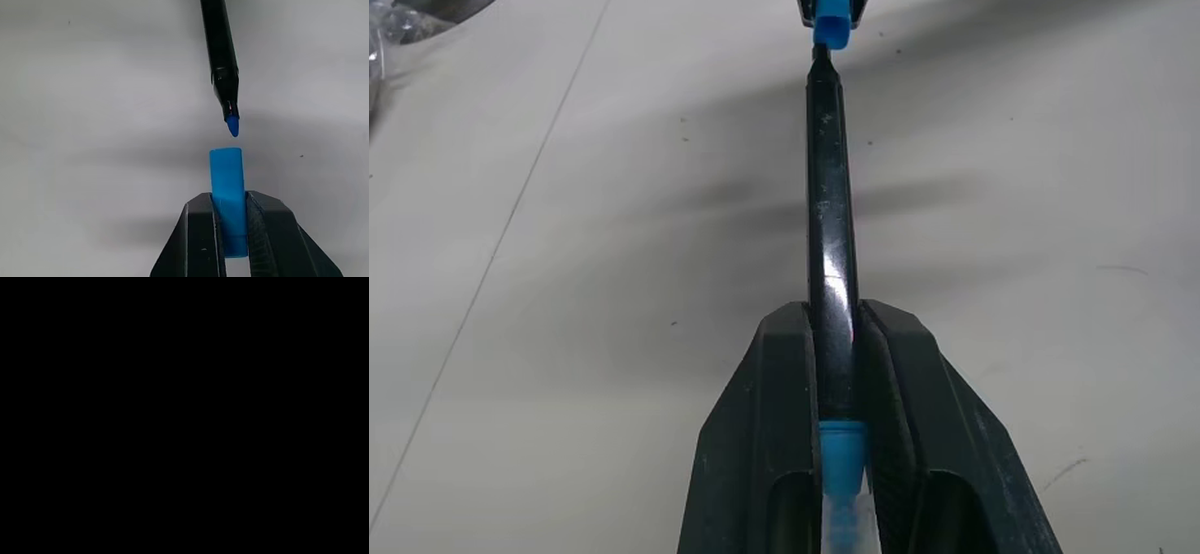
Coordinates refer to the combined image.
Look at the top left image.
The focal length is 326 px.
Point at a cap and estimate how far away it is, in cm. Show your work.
Pixel: (226, 187)
Edges: (224, 148), (233, 257)
Span in pixels = sqrt((233 - 224)^2 + (257 - 148)^2) = 109 px
Actual span: about 3.3 cm
Distance = focal length * actual span / span in pixels = 326 * 3.3 / 109 = 9.9 cm
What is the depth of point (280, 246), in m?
0.07
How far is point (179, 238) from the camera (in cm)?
7.3
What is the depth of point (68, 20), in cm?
20.0
